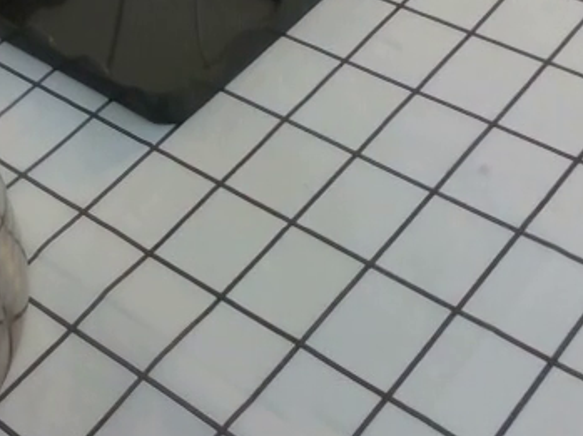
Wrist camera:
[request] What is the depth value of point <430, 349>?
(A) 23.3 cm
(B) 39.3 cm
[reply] B
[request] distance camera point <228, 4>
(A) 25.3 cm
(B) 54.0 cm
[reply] B
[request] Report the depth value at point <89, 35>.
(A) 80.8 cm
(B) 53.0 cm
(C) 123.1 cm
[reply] B
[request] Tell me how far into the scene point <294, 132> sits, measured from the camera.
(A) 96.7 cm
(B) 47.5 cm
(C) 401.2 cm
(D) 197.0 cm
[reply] B
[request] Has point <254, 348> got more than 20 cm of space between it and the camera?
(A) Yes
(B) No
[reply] A
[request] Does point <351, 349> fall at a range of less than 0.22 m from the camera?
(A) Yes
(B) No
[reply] B
